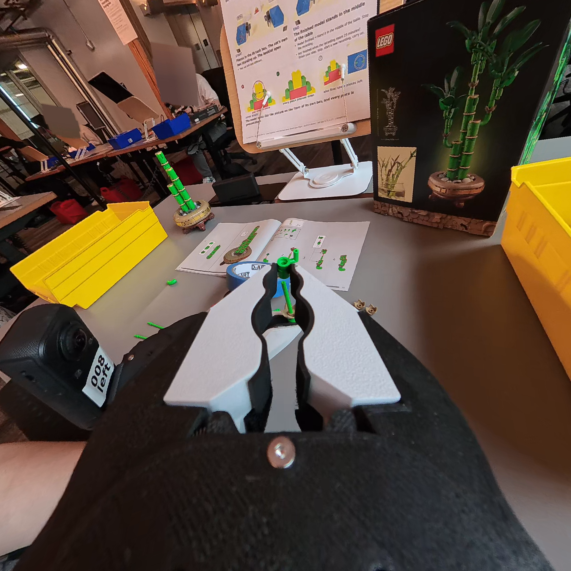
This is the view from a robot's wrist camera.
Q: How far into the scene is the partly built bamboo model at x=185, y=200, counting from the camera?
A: Roughly 60 centimetres.
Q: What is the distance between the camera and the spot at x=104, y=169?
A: Close to 293 centimetres.
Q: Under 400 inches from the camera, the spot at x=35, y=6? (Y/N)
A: Y
